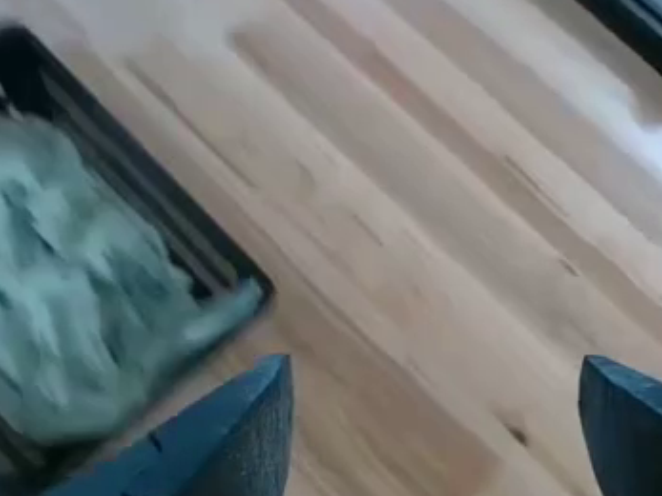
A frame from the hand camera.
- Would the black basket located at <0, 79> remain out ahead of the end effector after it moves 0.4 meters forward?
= Nope
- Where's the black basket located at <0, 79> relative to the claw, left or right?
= left
